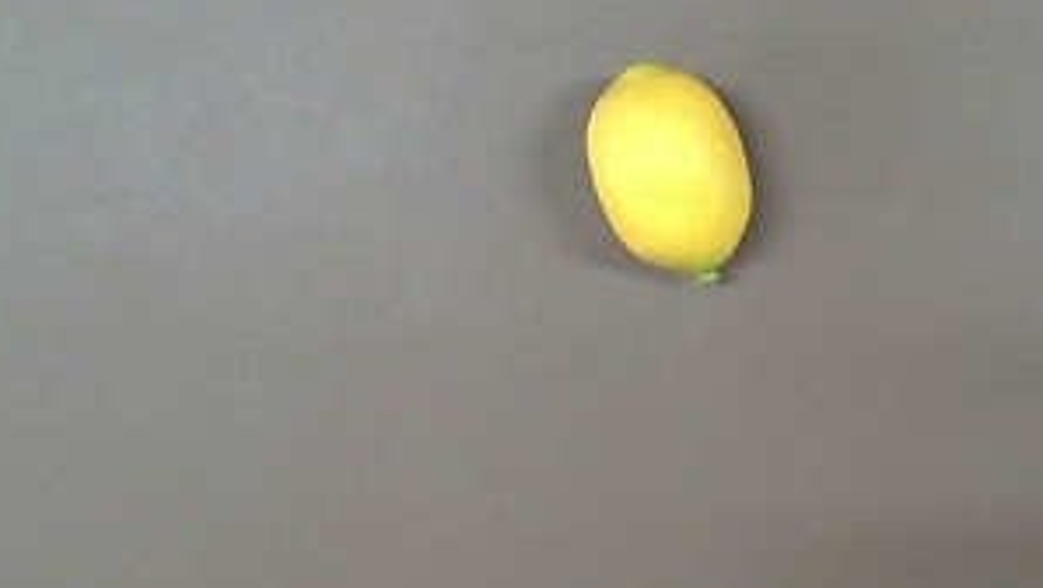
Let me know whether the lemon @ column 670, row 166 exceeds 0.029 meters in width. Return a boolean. True
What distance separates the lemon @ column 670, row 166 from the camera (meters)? 0.532 meters
